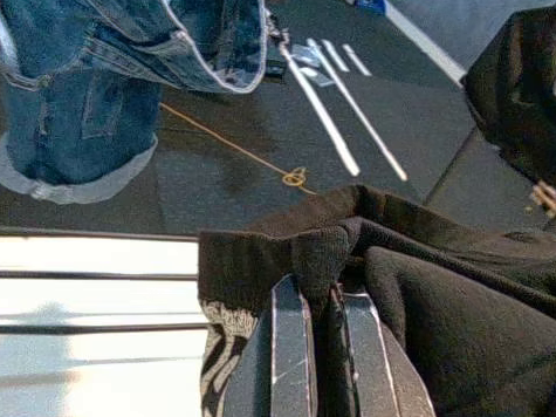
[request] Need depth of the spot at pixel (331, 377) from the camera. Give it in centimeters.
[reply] 7.8cm
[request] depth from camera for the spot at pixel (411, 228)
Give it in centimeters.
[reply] 16.1cm
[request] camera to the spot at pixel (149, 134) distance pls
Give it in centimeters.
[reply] 53.7cm
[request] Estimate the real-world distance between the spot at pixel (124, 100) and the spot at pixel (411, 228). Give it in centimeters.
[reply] 40.1cm
